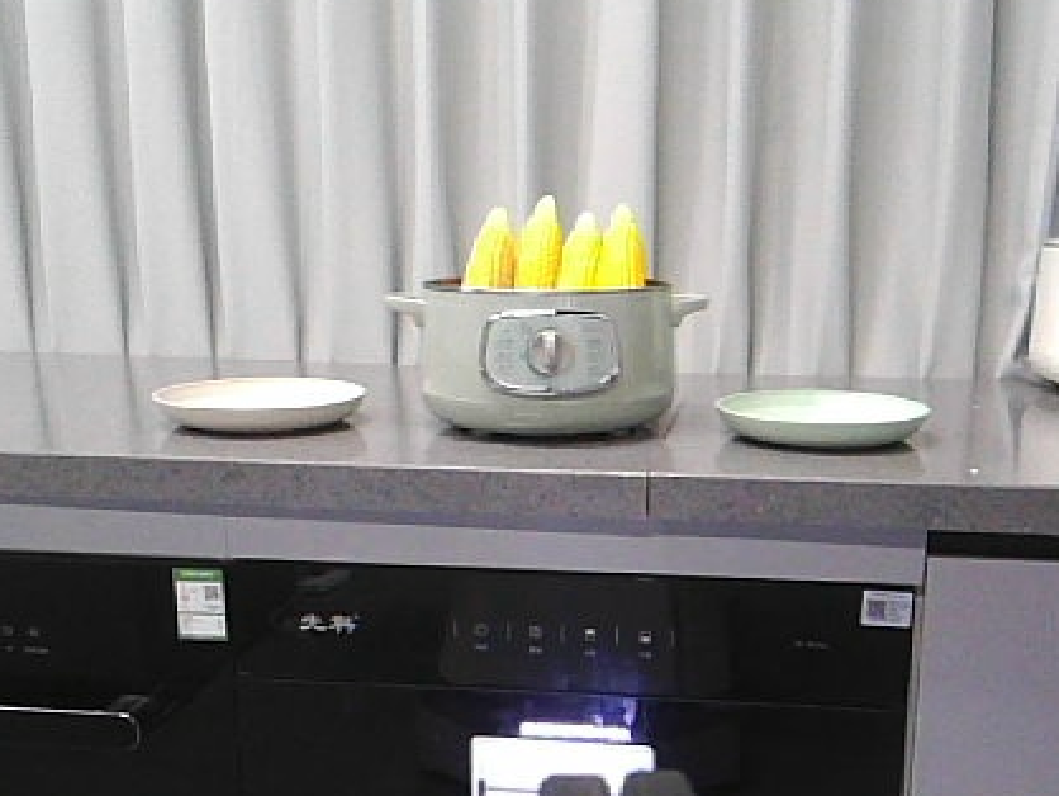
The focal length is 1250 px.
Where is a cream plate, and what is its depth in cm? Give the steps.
Pixel: (789, 427)
Opposite edges: (725, 419), (925, 419)
Size in the image = 925 − 725 = 200 px
Physical size ≈ 17.6 cm
Distance = focal length × physical size / size in the image = 1250 × 17.6 / 200 = 110.0 cm
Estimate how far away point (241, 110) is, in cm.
160.9
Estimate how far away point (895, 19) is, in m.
1.499
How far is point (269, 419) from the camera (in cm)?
113.7
